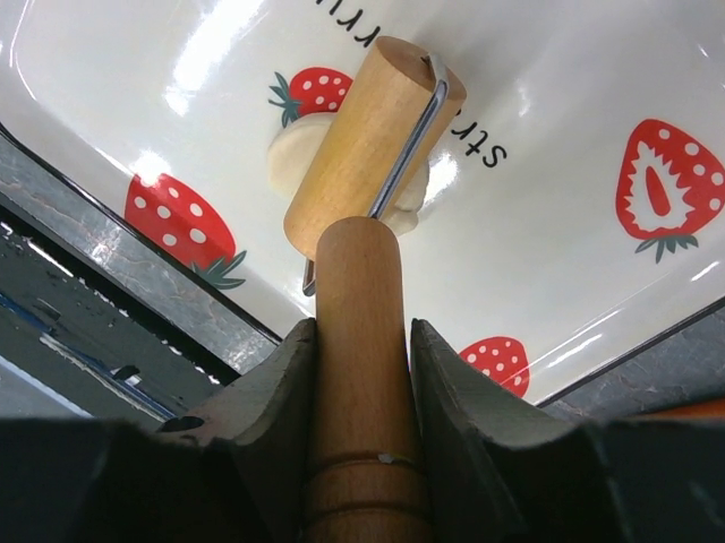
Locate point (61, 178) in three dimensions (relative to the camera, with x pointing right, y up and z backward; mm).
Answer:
(-172, 53, -282)

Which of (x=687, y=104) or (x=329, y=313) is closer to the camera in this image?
(x=329, y=313)

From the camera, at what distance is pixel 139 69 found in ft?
0.779

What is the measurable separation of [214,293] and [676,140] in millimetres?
256

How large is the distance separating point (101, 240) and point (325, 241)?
0.202 m

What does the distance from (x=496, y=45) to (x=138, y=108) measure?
0.175 metres

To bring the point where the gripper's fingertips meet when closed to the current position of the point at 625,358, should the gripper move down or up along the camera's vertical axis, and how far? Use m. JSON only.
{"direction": "down", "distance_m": 0.031}

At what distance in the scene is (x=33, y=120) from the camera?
26.4 centimetres

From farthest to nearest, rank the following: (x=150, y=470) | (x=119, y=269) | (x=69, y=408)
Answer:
(x=69, y=408)
(x=119, y=269)
(x=150, y=470)

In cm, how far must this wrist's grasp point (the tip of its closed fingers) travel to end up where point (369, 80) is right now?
8.9

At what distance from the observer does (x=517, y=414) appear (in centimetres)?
7.7

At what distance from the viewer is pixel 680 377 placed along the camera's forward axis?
272 mm

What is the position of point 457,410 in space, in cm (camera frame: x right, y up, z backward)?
(1.6, -2.3, -8.0)

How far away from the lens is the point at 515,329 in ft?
0.894

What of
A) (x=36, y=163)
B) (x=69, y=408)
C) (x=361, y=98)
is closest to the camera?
(x=361, y=98)

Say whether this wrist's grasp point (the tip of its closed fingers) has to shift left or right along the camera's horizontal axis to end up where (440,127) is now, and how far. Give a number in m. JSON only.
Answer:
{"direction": "right", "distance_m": 0.028}

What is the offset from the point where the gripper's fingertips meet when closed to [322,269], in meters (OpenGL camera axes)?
(-0.014, 0.018, -0.005)

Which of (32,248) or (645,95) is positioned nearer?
(645,95)

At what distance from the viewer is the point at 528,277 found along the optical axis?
25.5 cm

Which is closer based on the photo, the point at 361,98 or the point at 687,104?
the point at 361,98

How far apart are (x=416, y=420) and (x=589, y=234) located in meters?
0.162

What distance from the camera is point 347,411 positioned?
114 millimetres

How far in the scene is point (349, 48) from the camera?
21.4 cm

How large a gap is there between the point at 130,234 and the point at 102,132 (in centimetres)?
6.1

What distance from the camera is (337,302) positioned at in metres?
0.140

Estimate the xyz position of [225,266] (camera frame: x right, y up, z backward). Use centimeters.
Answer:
(-8.0, 0.3, -28.8)

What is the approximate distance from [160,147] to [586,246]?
0.223 m
